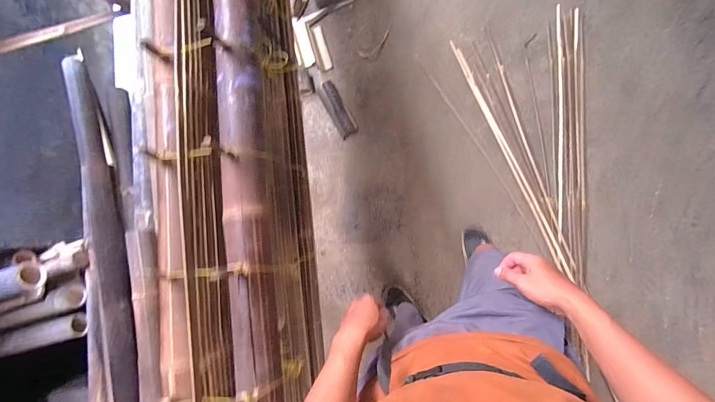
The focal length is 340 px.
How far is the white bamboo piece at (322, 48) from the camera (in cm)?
153.4
